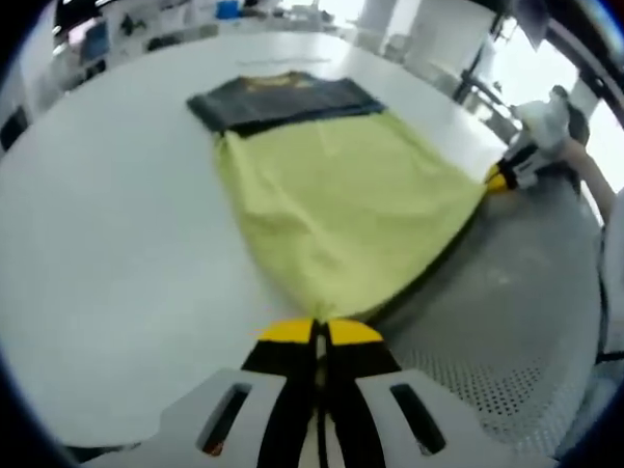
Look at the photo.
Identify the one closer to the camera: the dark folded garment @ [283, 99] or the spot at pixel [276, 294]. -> The spot at pixel [276, 294]
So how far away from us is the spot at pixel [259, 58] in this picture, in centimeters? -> 45.5 cm
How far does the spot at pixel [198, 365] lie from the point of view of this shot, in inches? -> 4.9 in
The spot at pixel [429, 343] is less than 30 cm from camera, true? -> Yes
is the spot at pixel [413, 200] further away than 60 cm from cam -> No
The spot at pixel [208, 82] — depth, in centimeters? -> 33.9 cm
